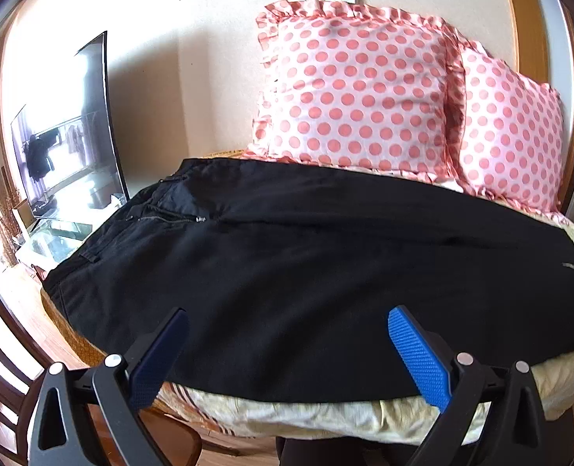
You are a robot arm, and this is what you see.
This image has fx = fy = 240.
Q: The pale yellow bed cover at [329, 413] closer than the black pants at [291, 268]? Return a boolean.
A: true
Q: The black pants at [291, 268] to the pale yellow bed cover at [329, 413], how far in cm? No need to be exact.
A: about 14 cm
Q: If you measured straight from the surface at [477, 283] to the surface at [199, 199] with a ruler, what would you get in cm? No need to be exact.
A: about 38 cm
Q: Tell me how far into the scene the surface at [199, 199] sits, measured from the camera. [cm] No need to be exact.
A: about 34 cm
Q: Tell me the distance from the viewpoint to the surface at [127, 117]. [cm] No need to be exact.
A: about 69 cm
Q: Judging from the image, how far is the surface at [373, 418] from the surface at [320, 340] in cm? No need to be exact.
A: about 7 cm
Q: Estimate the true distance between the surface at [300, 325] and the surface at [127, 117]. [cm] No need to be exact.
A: about 95 cm
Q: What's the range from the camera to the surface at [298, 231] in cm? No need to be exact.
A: about 28 cm
